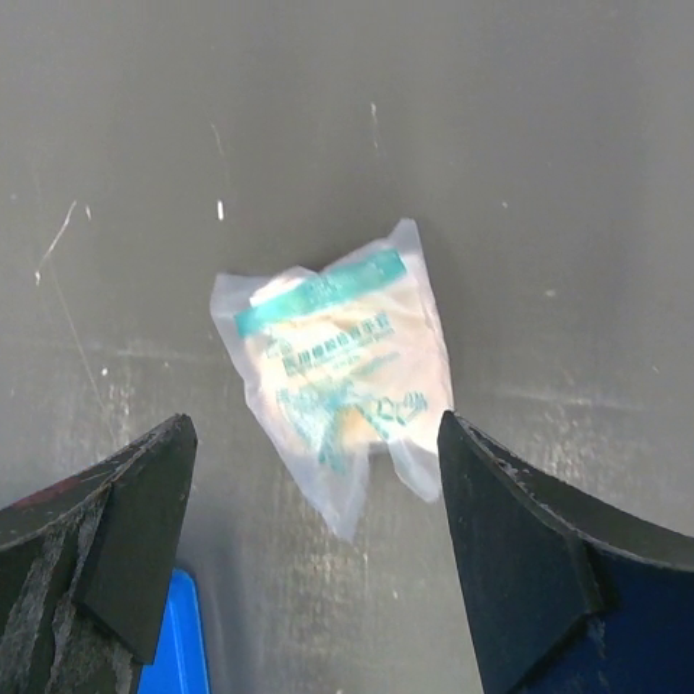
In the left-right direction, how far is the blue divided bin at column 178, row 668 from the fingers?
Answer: 63 millimetres to the left.
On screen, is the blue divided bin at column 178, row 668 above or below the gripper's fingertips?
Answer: Below.
